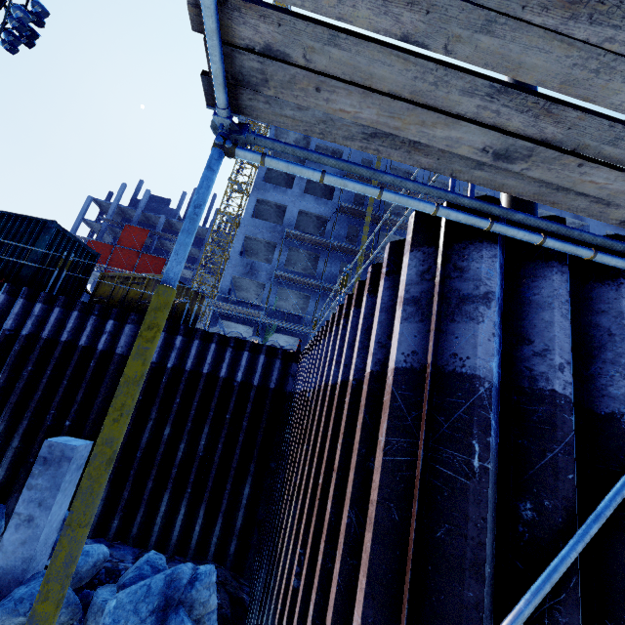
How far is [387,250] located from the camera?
2.90 meters

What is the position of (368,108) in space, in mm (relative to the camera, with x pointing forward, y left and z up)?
(1513, -272, 986)

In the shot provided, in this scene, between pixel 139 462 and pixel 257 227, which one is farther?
pixel 257 227

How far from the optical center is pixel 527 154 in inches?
61.5

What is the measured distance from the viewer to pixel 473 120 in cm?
148

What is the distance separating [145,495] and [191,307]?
6048mm

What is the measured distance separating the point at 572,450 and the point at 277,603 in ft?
13.9

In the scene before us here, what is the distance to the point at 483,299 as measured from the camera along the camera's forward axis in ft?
6.19

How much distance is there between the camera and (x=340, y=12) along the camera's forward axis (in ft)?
3.88

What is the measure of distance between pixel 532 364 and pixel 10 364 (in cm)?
1156

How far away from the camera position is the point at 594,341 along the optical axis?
2.05 metres

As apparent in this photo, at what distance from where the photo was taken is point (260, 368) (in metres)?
9.38

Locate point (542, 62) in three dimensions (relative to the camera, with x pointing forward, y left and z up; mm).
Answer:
(1203, -885, 964)

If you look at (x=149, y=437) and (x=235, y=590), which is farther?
(x=149, y=437)

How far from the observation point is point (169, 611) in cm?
484

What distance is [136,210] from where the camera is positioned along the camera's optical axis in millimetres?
52312

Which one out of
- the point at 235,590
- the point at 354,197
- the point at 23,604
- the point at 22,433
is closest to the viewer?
the point at 23,604

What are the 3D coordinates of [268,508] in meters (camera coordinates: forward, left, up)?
(7.86, 1.12, -4.92)

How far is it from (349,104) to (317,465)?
3518mm

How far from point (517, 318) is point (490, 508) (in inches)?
44.8

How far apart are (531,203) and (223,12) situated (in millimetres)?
3124

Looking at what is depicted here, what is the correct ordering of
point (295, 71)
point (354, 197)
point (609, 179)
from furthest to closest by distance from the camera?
point (354, 197) → point (609, 179) → point (295, 71)

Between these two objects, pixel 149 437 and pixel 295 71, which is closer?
pixel 295 71
